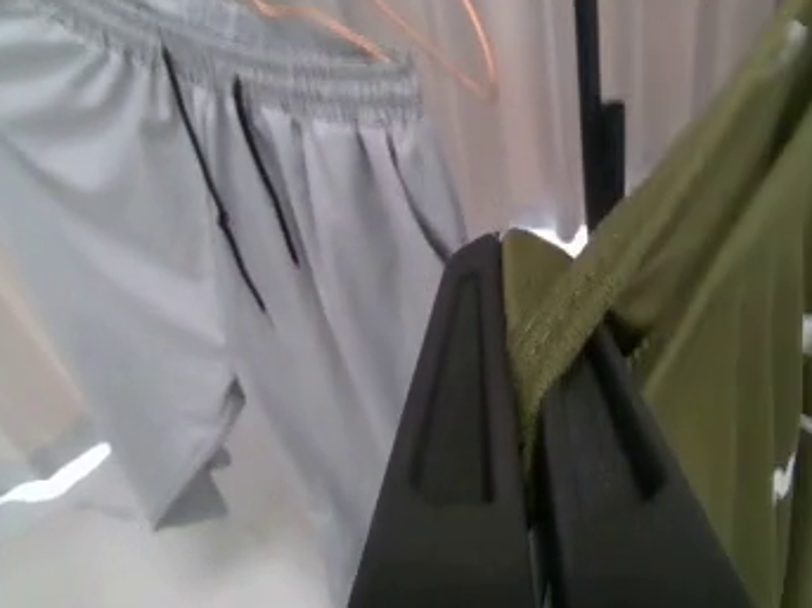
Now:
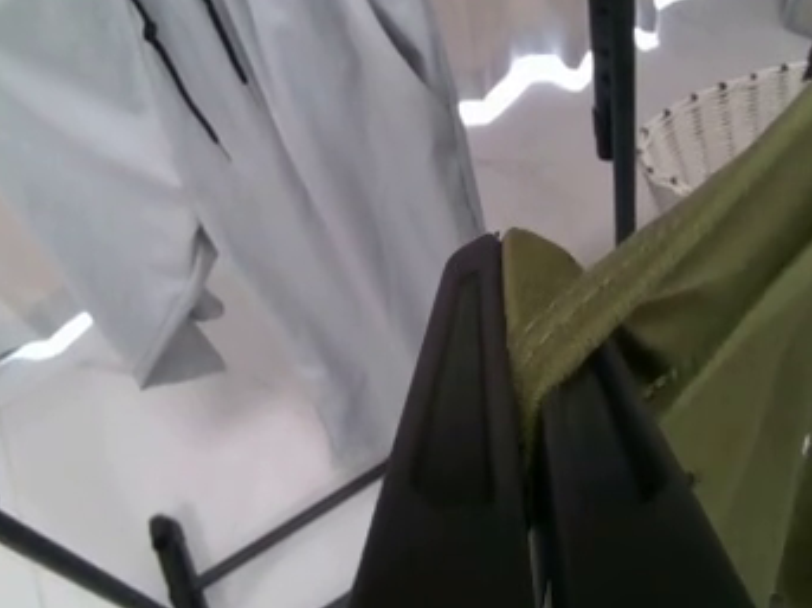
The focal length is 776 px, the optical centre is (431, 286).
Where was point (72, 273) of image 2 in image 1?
[106, 416]
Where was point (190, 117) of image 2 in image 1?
[244, 288]
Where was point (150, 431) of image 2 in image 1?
[142, 578]
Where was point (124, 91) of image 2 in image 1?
[188, 264]
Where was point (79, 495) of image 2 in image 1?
out of view
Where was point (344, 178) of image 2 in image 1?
[374, 349]
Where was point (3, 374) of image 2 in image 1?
out of view
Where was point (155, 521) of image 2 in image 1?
out of view
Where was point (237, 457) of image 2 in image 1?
out of view
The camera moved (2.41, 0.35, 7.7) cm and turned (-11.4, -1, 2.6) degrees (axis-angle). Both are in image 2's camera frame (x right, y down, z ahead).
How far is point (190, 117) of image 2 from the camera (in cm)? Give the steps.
Same point in image 1: (244, 288)
Lens distortion: small
Without the rotation = (244, 288) rotated by (11.4, 1, -2.6) degrees = (252, 140)
Shift in x = 252 - 190 = 62 px
Pixels from centre = 252 - 431 = -179 px
Depth = (focal length · move right - pixels from centre · move ahead) / shift = (776 · 2.41 - (-179) · 7.7) / 62 = (1870.16 - (-1378.3)) / 62 = 3248.46 / 62 = 52.4 cm
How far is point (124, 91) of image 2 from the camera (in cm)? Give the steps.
Same point in image 1: (188, 264)
Lens distortion: small
Without the rotation = (188, 264) rotated by (11.4, 1, -2.6) degrees = (193, 118)
Shift in x = 193 - 124 = 69 px
Pixels from centre = 193 - 431 = -238 px
Depth = (focal length · move right - pixels from centre · move ahead) / shift = (776 · 2.41 - (-238) · 7.7) / 69 = (1870.16 - (-1832.6)) / 69 = 3702.76 / 69 = 53.7 cm
